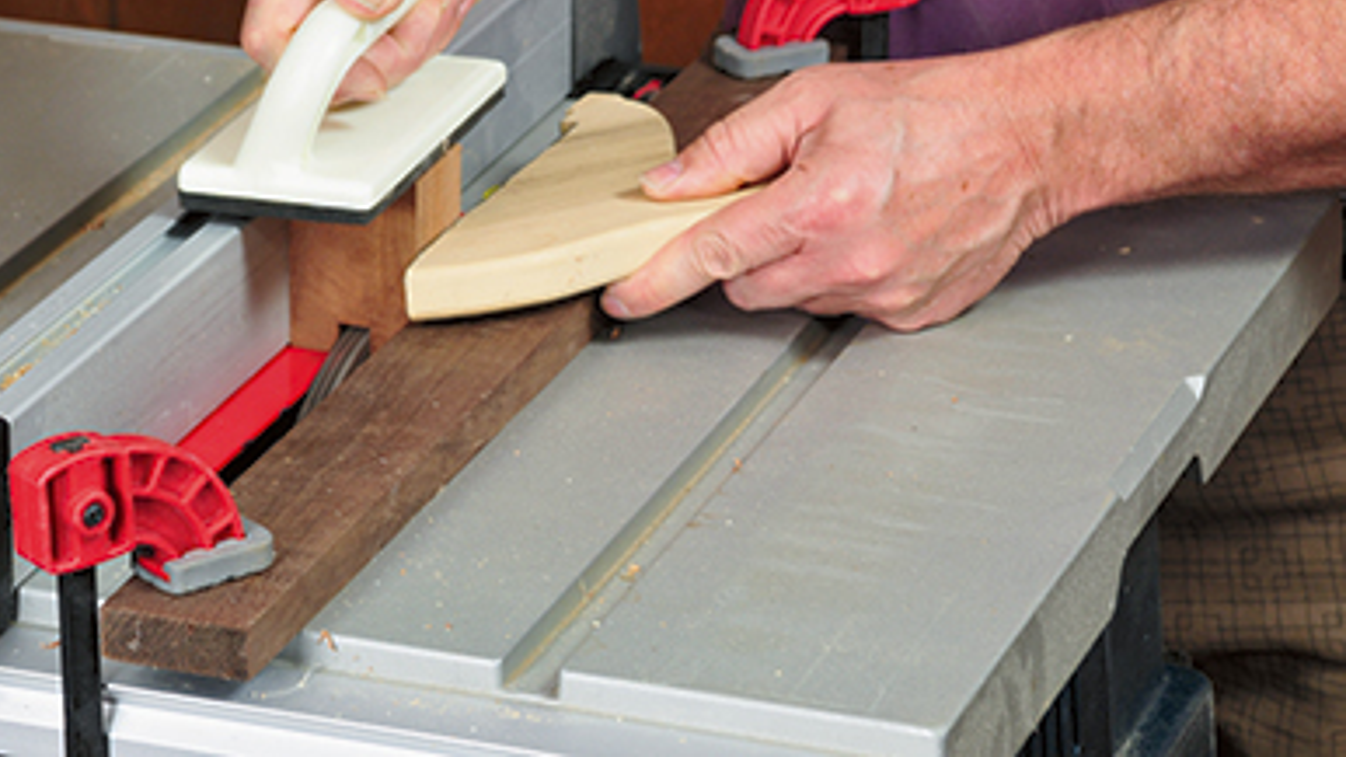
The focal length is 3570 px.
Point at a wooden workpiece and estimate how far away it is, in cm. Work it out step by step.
Pixel: (374, 458)
Endpoints: (158, 668), (758, 88)
Size in the image = sqrt((758 - 158)**2 + (668 - 88)**2) = 835 px
Physical size ~ 30.8 cm
Depth = focal length * physical size / size in the image = 3570 * 30.8 / 835 = 131.7 cm
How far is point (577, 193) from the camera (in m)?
1.494
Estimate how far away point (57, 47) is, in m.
1.773
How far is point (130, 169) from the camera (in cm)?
163.5
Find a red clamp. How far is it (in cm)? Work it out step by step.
Pixel: (116, 504)
Endpoints: (8, 497), (235, 511)
Size in the image = sqrt((235 - 8)**2 + (511 - 497)**2) = 227 px
Physical size ~ 7.6 cm
Depth = focal length * physical size / size in the image = 3570 * 7.6 / 227 = 119.5 cm
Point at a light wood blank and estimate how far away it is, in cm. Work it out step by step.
Pixel: (559, 221)
Endpoints: (409, 315), (671, 148)
Size in the image = sqrt((671 - 409)**2 + (315 - 148)**2) = 311 px
Physical size ~ 12.6 cm
Depth = focal length * physical size / size in the image = 3570 * 12.6 / 311 = 144.6 cm
